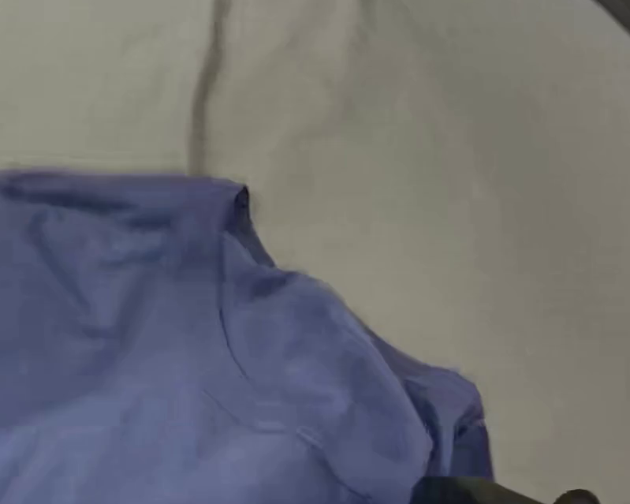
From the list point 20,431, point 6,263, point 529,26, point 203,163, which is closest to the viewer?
point 20,431

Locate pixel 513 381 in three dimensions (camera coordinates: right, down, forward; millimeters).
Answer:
(104, 61, 212)

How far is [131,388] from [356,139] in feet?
0.644

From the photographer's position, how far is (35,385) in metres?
0.188

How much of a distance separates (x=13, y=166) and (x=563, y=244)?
37.1 centimetres

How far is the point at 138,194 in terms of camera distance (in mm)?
237

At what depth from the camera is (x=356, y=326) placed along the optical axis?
0.203 metres

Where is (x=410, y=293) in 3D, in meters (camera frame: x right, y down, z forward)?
(0.050, 0.020, 0.232)

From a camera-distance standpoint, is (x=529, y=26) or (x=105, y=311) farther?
(x=529, y=26)

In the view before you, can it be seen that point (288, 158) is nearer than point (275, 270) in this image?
No

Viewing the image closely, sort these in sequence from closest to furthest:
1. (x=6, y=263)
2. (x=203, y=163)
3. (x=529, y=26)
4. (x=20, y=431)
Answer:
(x=20, y=431) → (x=6, y=263) → (x=203, y=163) → (x=529, y=26)

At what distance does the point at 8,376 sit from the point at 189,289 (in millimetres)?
109

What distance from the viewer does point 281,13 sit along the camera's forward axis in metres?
0.348

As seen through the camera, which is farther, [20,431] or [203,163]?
[203,163]

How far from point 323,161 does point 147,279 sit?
0.414ft

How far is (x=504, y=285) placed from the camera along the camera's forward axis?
0.236 m

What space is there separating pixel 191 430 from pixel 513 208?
0.710 feet

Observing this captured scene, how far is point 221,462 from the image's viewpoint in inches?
6.86

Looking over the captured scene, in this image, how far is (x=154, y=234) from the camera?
22.9cm

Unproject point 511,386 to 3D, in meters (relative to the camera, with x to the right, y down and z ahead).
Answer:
(0.102, 0.064, 0.211)

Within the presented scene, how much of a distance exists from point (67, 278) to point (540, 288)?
0.856 ft

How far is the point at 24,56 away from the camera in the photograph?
341 mm

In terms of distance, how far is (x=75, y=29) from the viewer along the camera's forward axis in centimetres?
35.5
